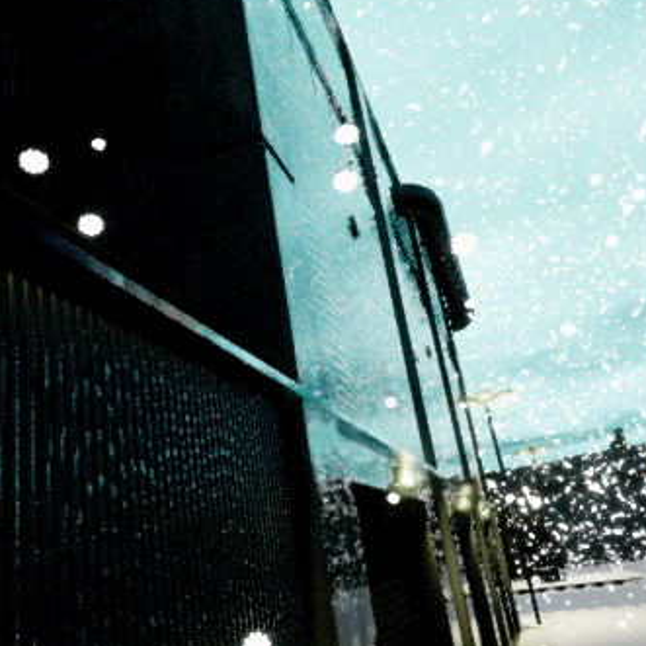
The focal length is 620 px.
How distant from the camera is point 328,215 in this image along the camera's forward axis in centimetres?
923

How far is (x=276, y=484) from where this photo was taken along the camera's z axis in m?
4.58

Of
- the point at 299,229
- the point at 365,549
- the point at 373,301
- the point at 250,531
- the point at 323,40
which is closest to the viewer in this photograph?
the point at 250,531

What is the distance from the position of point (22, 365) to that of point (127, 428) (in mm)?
713

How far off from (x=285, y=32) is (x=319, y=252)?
176 inches

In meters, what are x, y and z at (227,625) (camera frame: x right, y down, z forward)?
(-0.54, 1.69, 3.35)

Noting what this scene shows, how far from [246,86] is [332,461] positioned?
143 inches

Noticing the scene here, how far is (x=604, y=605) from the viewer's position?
32062mm

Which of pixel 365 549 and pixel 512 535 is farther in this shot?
pixel 512 535

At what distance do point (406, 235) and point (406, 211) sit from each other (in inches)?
81.7

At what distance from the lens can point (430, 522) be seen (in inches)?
439

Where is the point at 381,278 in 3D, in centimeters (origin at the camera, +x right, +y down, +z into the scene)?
(114, -88, 1297)

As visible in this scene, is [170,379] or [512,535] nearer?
[170,379]

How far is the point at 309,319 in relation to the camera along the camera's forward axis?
5.87m

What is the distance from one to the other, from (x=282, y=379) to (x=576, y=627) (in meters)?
24.9

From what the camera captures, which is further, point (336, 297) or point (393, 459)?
point (393, 459)

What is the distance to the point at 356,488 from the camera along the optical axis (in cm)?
747

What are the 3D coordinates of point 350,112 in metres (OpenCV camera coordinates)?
(0.56, -4.82, 14.87)

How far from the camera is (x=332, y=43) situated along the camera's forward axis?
1489 cm

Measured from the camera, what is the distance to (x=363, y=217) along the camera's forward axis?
1270 centimetres

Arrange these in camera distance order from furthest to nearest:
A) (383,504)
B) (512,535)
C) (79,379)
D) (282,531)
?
(512,535)
(383,504)
(282,531)
(79,379)

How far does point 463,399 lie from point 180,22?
24.0 m

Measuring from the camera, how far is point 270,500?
173 inches
